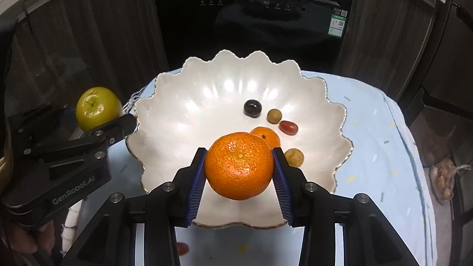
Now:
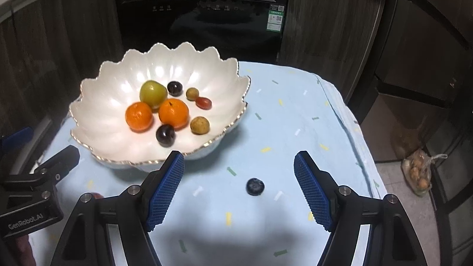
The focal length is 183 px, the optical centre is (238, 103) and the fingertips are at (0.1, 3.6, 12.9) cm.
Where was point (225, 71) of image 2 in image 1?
[308, 90]
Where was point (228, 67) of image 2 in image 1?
[313, 86]
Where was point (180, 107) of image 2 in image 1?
[272, 138]
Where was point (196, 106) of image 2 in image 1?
[281, 131]
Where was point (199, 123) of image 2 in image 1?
[296, 158]
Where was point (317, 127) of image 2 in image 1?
[388, 151]
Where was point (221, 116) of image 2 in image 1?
[313, 145]
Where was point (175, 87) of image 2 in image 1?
[254, 107]
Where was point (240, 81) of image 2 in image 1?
[334, 108]
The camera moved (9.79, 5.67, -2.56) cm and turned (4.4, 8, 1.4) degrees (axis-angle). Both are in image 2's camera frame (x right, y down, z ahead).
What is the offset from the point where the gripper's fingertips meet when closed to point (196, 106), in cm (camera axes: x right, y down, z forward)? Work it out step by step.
Same point in image 1: (281, 131)
Lens distortion: small
Without the rotation = (281, 131) rotated by (-4.4, -8, -1.4) degrees = (256, 144)
Disparity in x = 256 - 196 = 60 px
Pixels from centre = 256 - 238 = 18 px
Depth = (focal length * move right - pixels from centre * move ahead) / disparity = (183 * 9.79 - 18 * (-2.56)) / 60 = (1791.57 - (-46.08)) / 60 = 1837.65 / 60 = 30.6 cm
Right of the camera ~ -7.2 cm
Down from the camera ~ 0.5 cm
From the fingertips = (right, down, depth) - fingertips = (-7.2, 0.5, 30.6) - (0.1, 3.6, 12.9) = (-7.3, -3.1, 17.7) cm
Is that point where the fingertips would close? no
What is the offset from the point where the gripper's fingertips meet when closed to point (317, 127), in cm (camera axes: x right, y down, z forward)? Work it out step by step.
Same point in image 1: (388, 151)
Lens distortion: too large to triangulate
Depth by eye ~ 28.2 cm
Right of the camera ~ 13.0 cm
Down from the camera ~ 4.1 cm
From the fingertips = (right, down, depth) - fingertips = (13.0, 4.1, 28.2) - (0.1, 3.6, 12.9) = (12.9, 0.5, 15.3) cm
Is that point where the fingertips would close? no
